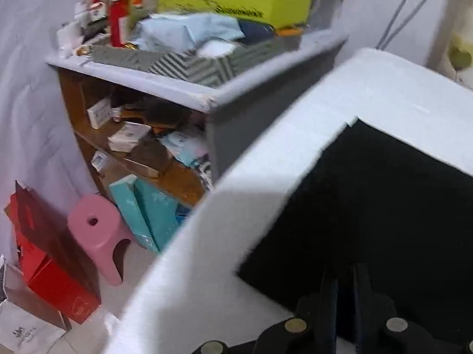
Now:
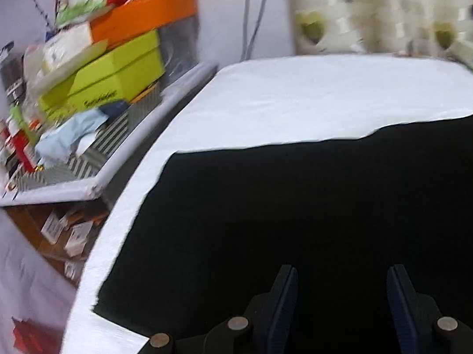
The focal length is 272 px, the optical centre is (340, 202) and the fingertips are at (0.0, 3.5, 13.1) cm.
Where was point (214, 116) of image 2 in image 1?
[378, 98]
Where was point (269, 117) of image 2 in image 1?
[430, 127]
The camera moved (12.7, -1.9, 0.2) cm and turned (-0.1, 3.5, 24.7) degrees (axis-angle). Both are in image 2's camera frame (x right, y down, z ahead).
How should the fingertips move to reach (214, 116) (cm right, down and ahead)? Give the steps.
In image 1: (378, 98)
Lens distortion: too large to triangulate
Depth ≈ 29.4 cm
Right of the camera ≈ -15.3 cm
Down from the camera ≈ -10.5 cm
Offset = (right, down, depth) − fingertips = (-15.3, -10.5, 29.4) − (0.0, 3.5, 13.1) = (-15.3, -14.0, 16.3) cm
Between the fingers? no
